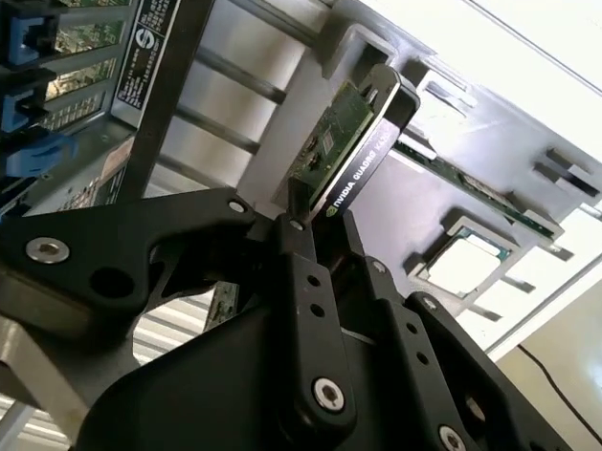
Input: Are the camera and the gpu at 344,147 more than 30 cm apart? (Y/N)
Output: N
Input: In terms of distance from the camera, by what margin does the spot at pixel 266,43 exceed the spot at pixel 390,324? Answer in a sentence.
Output: The spot at pixel 266,43 is 13.5 cm farther back.
Input: What is the depth value of the spot at pixel 555,110? Answer in a sentence.
Output: It's roughly 23.9 cm from the lens.
Input: camera to the spot at pixel 243,362 distance pls
Tell me briefly.
Output: 6.9 cm, roughly.
Input: How far off is the spot at pixel 541,253 from whoever took this picture? Answer in a sentence.
Output: I'd estimate 29.7 cm.
